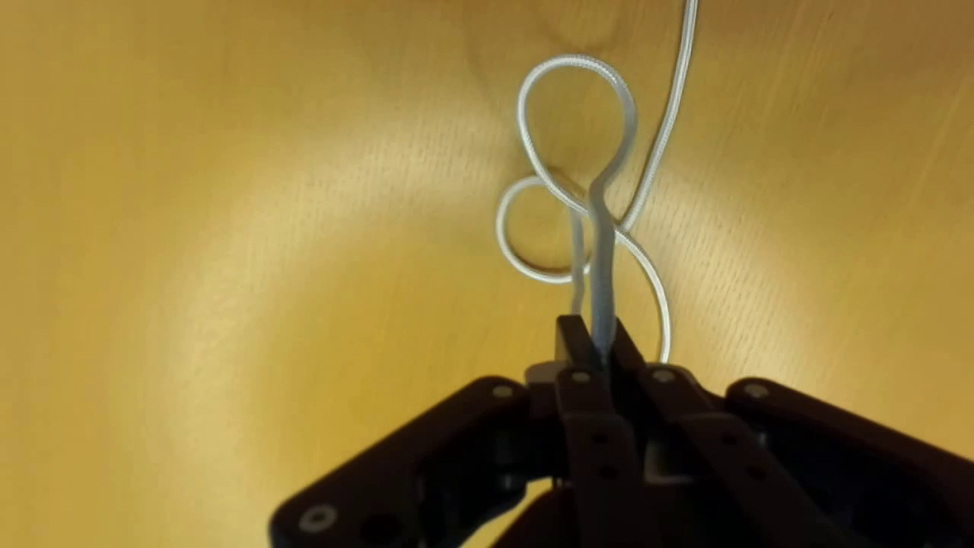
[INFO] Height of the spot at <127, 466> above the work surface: 0.0 inches
